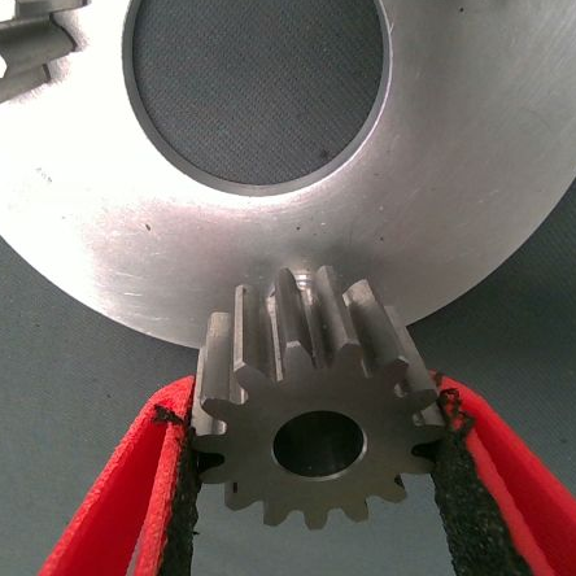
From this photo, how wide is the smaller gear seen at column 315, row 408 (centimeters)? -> Maybe 3.8cm.
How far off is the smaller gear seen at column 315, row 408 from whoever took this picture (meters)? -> Maybe 0.077m.
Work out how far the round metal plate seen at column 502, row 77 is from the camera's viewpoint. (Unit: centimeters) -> Roughly 9.4cm.
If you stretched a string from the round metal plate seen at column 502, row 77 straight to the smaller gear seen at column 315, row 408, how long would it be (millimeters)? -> About 71mm.
